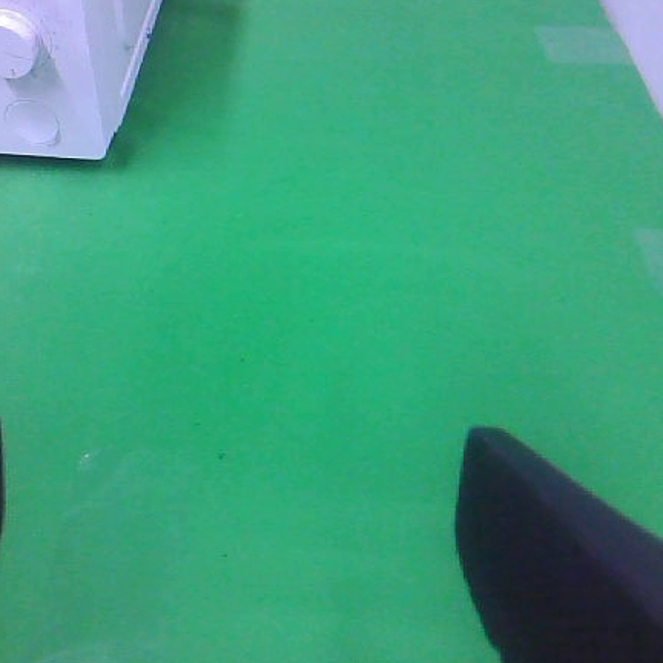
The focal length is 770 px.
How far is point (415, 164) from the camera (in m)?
0.547
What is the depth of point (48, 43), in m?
0.458
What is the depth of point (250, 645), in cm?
33.7
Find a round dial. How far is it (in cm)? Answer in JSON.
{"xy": [9, 48], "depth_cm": 44.6}
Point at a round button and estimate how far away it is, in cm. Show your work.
Position in the image: (29, 118)
Endpoints: (6, 122), (57, 122)
Apparent size = 57 - 6 = 51 px
Actual size ≈ 3.3 cm
Distance = focal length * actual size / apparent size = 770 * 3.3 / 51 = 49.8 cm
